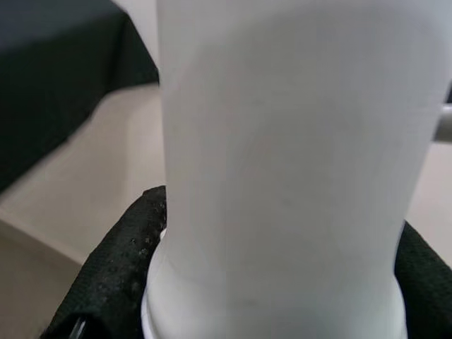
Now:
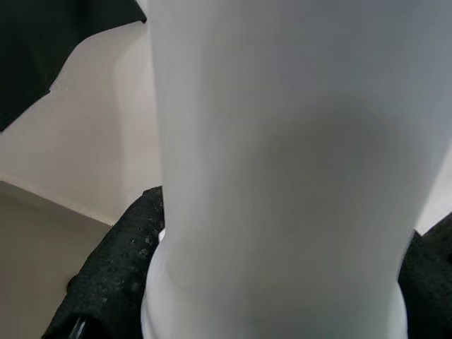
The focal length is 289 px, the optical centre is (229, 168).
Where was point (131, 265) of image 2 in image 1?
on the gripper
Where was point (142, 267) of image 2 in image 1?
on the gripper
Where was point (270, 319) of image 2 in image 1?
out of view
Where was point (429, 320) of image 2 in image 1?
on the gripper
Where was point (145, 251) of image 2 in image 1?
on the gripper
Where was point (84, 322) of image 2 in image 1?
on the gripper
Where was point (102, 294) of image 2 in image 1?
on the gripper
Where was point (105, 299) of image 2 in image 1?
on the gripper
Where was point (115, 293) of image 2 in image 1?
on the gripper
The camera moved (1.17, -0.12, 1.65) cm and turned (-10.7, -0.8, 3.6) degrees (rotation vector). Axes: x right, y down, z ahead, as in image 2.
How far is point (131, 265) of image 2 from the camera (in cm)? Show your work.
Same point in image 1: it moves with the camera, so can't triangulate
Depth by eye ≈ 6.2 cm
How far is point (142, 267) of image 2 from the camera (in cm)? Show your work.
Same point in image 1: it moves with the camera, so can't triangulate
Depth by eye ≈ 6.2 cm
